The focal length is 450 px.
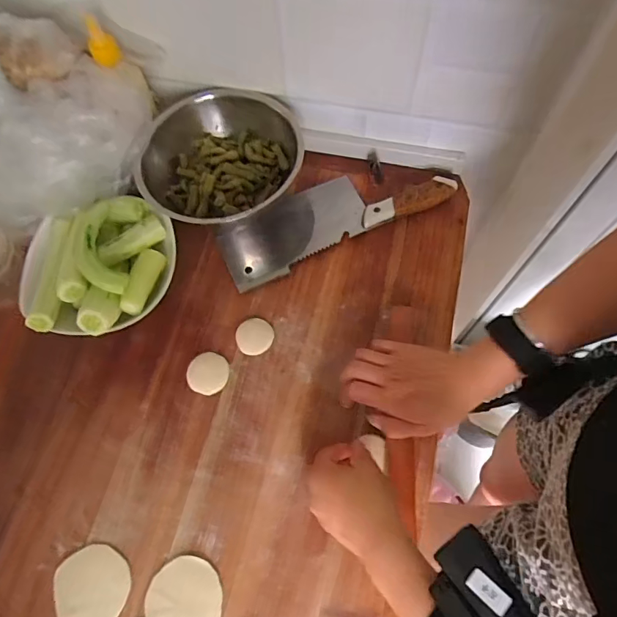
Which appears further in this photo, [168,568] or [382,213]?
[382,213]

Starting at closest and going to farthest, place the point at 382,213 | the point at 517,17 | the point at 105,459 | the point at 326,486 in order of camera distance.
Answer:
the point at 326,486
the point at 517,17
the point at 105,459
the point at 382,213

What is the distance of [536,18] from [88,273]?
501 millimetres

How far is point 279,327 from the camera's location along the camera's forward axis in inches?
20.97

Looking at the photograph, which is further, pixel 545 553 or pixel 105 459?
pixel 105 459

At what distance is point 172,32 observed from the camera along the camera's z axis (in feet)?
1.711

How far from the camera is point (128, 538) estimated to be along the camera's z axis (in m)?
0.452

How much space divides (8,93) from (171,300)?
27.3cm

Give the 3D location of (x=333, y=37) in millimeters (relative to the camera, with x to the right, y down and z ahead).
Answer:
(26, -293, 490)

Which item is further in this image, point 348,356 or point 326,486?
point 348,356

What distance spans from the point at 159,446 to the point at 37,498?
13.3 cm

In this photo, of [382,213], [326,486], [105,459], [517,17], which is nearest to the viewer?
[326,486]

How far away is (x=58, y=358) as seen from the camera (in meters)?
0.521

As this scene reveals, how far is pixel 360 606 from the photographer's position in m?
0.425

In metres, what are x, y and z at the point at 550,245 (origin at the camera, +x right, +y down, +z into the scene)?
(0.448, -0.117, 0.840)

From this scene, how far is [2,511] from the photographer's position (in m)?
0.467

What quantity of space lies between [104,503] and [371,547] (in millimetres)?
286

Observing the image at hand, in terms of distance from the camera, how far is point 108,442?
0.487 meters

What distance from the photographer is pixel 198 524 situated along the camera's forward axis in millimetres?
455

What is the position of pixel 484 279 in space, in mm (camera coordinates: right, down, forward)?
(390, -64, 1009)

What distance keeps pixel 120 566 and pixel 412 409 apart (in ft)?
1.057

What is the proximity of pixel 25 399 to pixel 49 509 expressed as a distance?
125 millimetres

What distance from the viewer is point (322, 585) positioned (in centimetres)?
43.3
